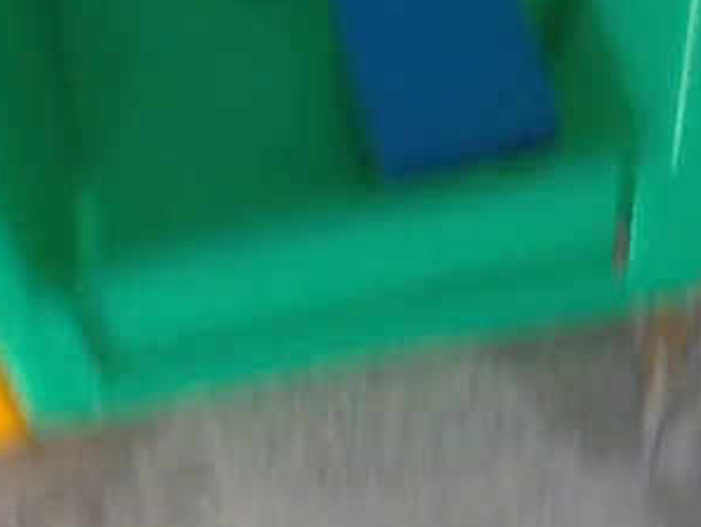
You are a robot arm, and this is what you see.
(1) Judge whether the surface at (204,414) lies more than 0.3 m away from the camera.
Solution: nope
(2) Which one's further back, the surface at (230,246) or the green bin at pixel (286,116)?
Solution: the green bin at pixel (286,116)
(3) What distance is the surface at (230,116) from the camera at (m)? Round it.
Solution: approx. 0.20 m
